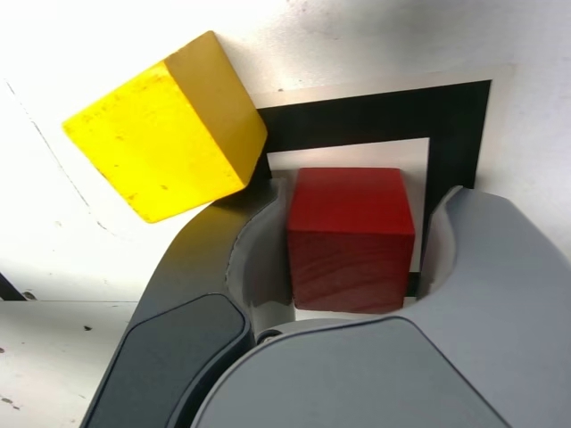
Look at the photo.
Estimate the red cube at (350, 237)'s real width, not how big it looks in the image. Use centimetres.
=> about 4 centimetres
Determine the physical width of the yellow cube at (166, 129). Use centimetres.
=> about 6 centimetres
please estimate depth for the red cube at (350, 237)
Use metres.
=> about 0.11 metres
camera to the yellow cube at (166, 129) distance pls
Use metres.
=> about 0.10 metres
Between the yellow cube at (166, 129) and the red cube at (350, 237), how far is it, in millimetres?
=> about 63 millimetres
